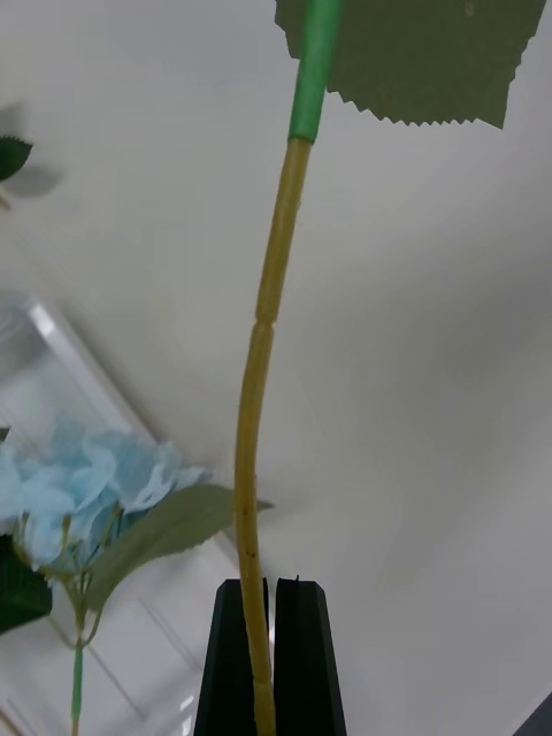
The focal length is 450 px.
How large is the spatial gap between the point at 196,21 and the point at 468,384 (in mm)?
387

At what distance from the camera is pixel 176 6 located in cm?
37.6

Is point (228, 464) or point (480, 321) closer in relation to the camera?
point (228, 464)

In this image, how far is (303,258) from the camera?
1.227 ft

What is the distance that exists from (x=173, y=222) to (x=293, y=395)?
0.556ft

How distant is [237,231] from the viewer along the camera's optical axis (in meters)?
0.368

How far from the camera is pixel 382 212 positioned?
15.24 inches

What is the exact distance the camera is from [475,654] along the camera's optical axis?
0.369 metres

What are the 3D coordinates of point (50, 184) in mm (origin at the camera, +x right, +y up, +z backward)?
(-175, 145, -351)

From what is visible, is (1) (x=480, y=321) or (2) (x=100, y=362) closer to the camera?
(2) (x=100, y=362)

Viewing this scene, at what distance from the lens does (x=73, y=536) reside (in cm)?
21.7

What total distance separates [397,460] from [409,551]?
0.075m

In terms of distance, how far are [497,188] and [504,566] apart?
1.092ft

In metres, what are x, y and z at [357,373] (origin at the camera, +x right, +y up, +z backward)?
(0.069, -0.004, -0.373)

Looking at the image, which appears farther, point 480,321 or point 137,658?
point 480,321

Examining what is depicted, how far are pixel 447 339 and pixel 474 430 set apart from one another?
3.18 inches

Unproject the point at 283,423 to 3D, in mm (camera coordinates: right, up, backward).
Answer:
(8, -44, -361)

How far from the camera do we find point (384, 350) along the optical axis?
1.239 feet

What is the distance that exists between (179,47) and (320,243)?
0.663ft

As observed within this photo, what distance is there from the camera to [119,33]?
0.368m

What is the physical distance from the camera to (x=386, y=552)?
0.365 m
